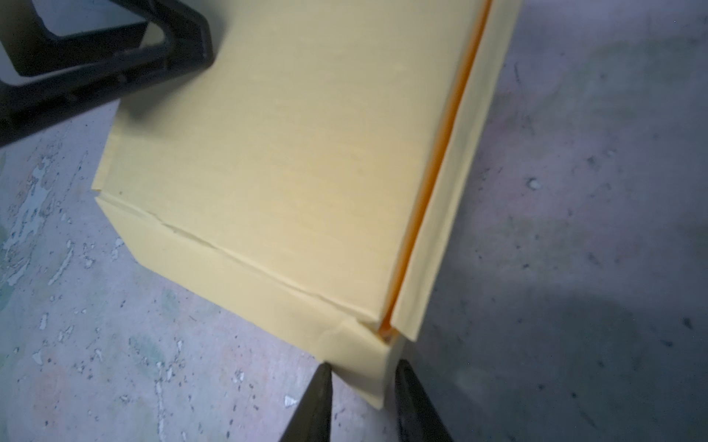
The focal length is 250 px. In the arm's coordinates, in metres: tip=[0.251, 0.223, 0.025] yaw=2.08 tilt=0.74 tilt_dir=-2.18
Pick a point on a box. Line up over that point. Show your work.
Box: at (281, 175)
Where the gripper would land: (357, 373)
Offset right in the image ≈ -0.015 m
Offset up in the image ≈ 0.065 m
Image right, in the arm's axes = (cos(yaw), sin(yaw)) = (cos(2.08), sin(2.08)) = (-0.487, 0.873)
Image up, in the arm's axes = (-sin(yaw), cos(yaw)) = (-0.873, -0.487)
Move = offset right · image right + offset up · image up = -0.015 · (-0.487, 0.873) + 0.065 · (-0.873, -0.487) = (-0.049, -0.045) m
New position = tip + move = (0.251, 0.223) + (-0.049, -0.045) = (0.202, 0.178) m
Distance to move = √((-0.049)² + (-0.045)²) = 0.067 m
Lined up before moving (within 0.02 m)? 0.067 ≥ 0.02, so no
